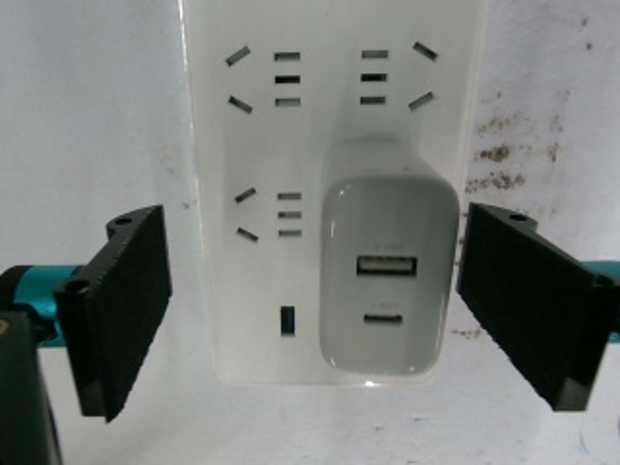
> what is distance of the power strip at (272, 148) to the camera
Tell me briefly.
About 13.0 centimeters.
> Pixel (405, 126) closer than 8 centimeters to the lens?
no
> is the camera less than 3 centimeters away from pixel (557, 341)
no
